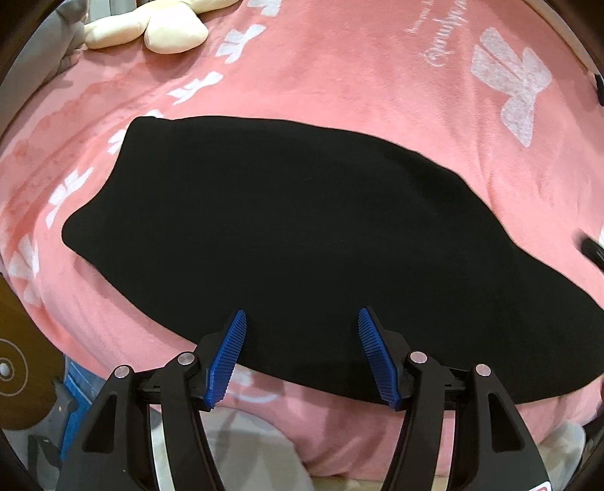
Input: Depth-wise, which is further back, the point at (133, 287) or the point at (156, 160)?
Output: The point at (156, 160)
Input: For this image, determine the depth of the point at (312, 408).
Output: 12.6 cm
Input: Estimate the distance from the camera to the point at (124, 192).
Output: 15.9 cm
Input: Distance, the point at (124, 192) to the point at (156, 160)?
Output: 4.2 cm
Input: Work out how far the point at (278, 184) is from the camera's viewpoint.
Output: 16.4 cm
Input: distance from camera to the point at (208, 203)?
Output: 15.5 cm
